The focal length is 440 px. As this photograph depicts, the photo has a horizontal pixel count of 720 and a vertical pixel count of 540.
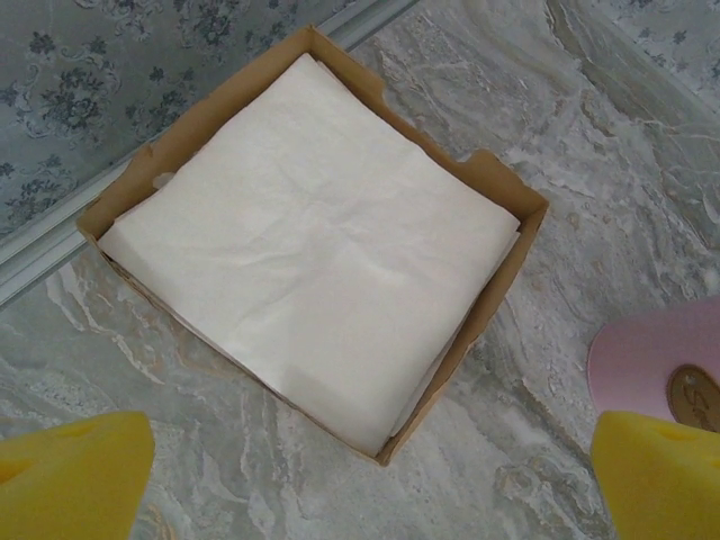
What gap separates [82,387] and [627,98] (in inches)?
20.42

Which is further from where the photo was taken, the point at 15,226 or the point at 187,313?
the point at 15,226

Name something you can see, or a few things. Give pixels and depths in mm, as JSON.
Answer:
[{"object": "pink cup", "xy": [651, 367], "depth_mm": 276}, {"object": "napkins", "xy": [304, 237], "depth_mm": 278}]

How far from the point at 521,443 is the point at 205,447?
0.683 ft

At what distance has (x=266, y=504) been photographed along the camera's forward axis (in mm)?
259

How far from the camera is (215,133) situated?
0.944 ft

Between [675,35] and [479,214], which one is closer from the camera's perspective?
[479,214]

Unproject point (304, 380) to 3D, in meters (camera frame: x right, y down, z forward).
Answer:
(-0.035, 0.063, 0.251)

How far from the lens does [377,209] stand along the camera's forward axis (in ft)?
0.98

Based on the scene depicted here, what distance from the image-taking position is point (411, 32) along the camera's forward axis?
39.4cm

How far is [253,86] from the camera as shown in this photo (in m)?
0.29

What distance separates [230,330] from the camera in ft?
0.82

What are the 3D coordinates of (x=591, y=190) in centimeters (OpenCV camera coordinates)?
(19.9, -7.1, 38.6)

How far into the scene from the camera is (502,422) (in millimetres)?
306

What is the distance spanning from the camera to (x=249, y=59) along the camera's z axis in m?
0.38

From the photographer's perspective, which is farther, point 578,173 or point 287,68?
point 578,173

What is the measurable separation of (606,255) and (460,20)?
254mm
